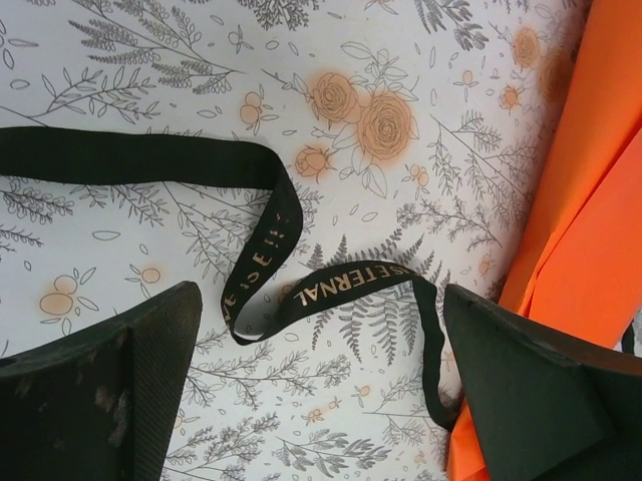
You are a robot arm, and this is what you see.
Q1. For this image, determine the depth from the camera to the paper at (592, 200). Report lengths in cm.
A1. roughly 28.2 centimeters

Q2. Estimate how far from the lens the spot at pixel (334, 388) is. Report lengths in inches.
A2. roughly 10.9 inches

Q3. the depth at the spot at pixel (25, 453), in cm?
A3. roughly 6.5 centimeters

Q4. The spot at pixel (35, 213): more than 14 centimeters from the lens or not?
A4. yes

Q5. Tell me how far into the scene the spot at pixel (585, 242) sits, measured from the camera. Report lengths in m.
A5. roughly 0.308 meters

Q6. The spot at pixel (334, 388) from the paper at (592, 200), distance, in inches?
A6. roughly 9.1 inches

